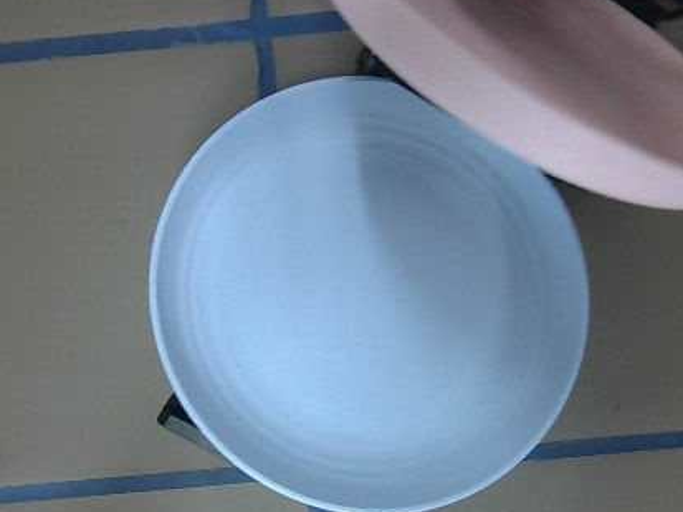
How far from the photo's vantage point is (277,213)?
0.378 metres

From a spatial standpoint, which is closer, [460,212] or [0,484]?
[460,212]

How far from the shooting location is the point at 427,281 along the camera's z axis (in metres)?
0.388

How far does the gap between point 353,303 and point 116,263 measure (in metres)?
0.128

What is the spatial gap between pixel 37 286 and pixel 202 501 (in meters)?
0.149

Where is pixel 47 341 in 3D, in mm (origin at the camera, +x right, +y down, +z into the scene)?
(-159, 46, 413)

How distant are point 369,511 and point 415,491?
0.081 ft

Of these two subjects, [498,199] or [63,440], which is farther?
[63,440]

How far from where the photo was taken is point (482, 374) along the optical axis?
0.377 m

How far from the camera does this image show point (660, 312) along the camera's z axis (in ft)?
1.344

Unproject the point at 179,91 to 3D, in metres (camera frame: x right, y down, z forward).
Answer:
(-0.082, -0.083, 0.395)

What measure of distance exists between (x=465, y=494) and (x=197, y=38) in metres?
0.256

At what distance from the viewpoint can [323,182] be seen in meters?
0.380

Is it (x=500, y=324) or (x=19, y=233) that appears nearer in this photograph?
(x=500, y=324)

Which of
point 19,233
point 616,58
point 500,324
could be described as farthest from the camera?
point 19,233

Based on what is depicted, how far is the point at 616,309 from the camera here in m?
0.410

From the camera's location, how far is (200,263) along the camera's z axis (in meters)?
0.360

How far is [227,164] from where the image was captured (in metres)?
0.354

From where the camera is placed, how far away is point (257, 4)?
389mm

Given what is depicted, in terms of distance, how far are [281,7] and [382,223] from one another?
0.119 metres

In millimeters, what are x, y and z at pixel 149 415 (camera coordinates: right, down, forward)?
(-106, 88, 419)

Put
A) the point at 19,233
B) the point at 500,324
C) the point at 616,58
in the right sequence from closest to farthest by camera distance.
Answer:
1. the point at 616,58
2. the point at 500,324
3. the point at 19,233
